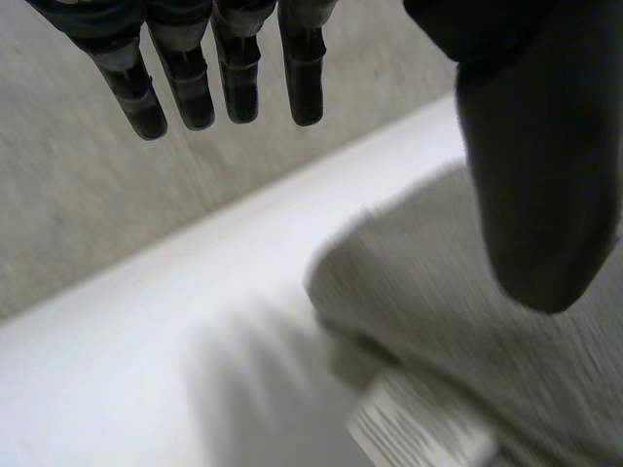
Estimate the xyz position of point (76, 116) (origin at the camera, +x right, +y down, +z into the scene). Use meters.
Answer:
(-0.339, -0.173, 0.544)

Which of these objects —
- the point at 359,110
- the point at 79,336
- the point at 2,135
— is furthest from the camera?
the point at 359,110

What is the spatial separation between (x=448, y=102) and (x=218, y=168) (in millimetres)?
499

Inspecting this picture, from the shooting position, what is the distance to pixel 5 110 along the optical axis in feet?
1.658

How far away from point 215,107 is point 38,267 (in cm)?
36.2

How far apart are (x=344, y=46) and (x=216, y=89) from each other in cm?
26.8

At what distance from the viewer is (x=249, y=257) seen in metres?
0.446

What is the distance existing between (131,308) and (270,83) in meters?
0.444

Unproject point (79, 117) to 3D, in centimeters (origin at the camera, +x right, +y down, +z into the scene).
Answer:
(-33.5, -17.2, 54.5)

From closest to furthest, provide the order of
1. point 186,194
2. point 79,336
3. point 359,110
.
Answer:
point 79,336 → point 186,194 → point 359,110

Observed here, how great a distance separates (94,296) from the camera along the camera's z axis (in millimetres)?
507

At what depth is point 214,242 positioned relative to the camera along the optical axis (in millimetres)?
530

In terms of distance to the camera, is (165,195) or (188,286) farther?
(165,195)

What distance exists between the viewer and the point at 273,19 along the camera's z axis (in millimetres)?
649

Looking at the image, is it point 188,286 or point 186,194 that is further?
point 186,194

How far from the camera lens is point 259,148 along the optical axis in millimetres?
680

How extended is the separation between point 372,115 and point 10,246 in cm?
65.7

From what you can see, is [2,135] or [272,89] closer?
[2,135]

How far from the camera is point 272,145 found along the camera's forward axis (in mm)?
691

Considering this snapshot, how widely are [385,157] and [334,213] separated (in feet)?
0.594

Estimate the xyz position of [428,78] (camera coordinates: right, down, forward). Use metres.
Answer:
(0.255, -0.348, 0.834)

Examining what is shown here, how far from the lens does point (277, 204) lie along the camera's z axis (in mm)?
584

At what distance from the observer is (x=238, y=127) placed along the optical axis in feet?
2.151
